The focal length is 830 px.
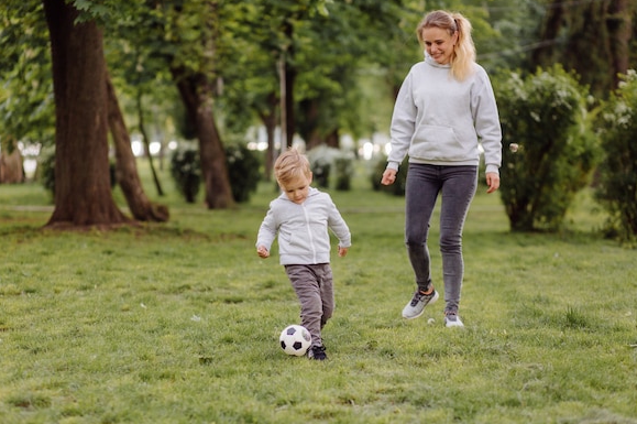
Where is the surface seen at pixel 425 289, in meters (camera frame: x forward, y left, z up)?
(6.25, -0.81, -0.58)

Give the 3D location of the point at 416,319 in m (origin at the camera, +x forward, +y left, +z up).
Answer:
(6.46, -0.76, -0.84)

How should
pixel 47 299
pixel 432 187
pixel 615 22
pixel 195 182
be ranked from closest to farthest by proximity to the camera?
pixel 432 187 → pixel 47 299 → pixel 615 22 → pixel 195 182

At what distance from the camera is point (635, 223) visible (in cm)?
1220

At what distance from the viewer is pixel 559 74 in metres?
12.8

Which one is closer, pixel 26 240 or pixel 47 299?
pixel 47 299

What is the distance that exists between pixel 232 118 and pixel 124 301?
24.6 meters

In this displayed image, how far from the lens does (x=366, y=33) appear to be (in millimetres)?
19150

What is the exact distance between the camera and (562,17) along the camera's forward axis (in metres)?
20.2

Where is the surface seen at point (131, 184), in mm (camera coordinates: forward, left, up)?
(14357, 3246, 477)

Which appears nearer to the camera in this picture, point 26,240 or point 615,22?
point 26,240

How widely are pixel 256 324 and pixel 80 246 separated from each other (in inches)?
199

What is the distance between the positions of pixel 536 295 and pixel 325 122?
28.4 meters

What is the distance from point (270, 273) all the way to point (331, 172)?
850 inches

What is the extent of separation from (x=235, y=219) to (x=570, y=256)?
7.76 metres

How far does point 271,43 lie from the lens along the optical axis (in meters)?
17.3

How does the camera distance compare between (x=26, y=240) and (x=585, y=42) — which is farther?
(x=585, y=42)

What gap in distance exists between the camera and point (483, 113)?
18.7ft

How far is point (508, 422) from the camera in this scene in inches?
153

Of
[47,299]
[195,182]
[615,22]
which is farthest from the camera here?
[195,182]

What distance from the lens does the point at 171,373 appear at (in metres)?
4.77

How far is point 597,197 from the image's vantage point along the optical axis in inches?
485

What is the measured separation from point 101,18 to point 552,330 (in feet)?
20.8
